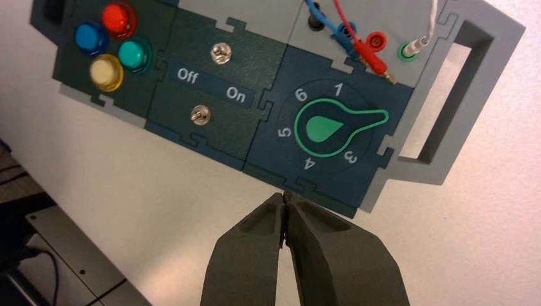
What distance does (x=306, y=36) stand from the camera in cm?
20.3

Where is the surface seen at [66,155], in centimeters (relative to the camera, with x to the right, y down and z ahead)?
(-27.6, 0.1, 37.1)

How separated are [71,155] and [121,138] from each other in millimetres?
87

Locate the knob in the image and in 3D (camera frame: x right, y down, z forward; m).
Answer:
(325, 129), at (0.041, -0.017, 0.189)

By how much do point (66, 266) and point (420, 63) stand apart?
63.0cm

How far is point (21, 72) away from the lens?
0.36 meters

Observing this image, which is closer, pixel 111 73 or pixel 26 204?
pixel 111 73

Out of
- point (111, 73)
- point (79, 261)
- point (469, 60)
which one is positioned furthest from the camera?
point (79, 261)

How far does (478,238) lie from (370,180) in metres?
0.17

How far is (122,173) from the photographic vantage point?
35.5cm

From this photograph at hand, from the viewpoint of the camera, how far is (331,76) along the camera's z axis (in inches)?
7.97

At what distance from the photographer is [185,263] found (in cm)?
35.5

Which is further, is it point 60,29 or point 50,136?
point 50,136

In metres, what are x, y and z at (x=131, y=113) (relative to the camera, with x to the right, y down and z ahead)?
(-0.122, -0.038, 0.244)

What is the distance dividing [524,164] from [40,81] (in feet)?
1.86

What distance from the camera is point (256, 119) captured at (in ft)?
0.72

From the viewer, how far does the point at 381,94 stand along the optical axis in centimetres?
19.7

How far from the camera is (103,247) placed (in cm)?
38.4
